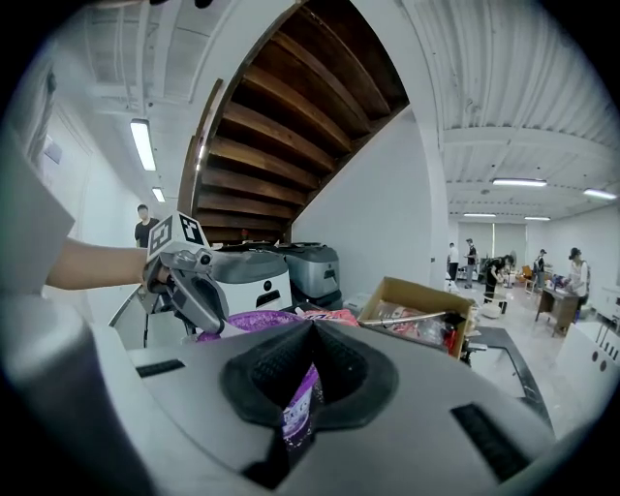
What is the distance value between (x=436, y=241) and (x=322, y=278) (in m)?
1.418

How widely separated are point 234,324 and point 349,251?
4.520 ft

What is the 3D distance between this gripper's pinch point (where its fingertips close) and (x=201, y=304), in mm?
141

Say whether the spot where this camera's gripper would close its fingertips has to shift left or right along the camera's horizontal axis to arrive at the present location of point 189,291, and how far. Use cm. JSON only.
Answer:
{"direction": "left", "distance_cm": 15.2}

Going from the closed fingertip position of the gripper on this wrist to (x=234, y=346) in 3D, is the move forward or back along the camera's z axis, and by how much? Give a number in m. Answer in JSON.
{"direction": "back", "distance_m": 0.047}

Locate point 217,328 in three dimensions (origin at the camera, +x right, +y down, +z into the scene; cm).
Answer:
(-11.9, 10.0, 14.9)

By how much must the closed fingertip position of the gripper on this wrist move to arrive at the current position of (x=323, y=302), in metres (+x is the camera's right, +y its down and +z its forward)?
(0.094, 0.418, 1.115)

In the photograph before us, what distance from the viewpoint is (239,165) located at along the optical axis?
3.493ft

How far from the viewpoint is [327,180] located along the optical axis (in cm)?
158.1

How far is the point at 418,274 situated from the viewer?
1102 millimetres

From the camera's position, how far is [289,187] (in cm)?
159.5

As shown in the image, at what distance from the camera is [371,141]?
1.233 meters

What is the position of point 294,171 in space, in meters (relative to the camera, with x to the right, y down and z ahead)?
(-0.182, -0.774, 1.371)

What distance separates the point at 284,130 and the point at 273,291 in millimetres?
1199

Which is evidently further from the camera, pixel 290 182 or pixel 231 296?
pixel 290 182

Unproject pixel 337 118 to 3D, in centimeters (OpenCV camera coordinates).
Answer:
(21.7, -114.8, 103.1)

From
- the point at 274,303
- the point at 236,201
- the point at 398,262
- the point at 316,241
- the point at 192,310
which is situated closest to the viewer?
the point at 192,310

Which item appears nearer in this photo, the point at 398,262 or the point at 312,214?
the point at 398,262

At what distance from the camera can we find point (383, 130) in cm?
114.5

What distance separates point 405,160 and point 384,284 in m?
1.131

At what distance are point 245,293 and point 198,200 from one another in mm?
1079

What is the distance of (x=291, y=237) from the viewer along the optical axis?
2.090m

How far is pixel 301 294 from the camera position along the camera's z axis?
1199 mm

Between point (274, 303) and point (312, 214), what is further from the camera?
point (312, 214)

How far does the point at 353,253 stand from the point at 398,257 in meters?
0.447

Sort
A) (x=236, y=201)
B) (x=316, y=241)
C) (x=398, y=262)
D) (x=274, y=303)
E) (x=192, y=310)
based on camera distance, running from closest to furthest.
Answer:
1. (x=192, y=310)
2. (x=274, y=303)
3. (x=398, y=262)
4. (x=236, y=201)
5. (x=316, y=241)

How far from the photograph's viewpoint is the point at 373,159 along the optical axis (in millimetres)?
1256
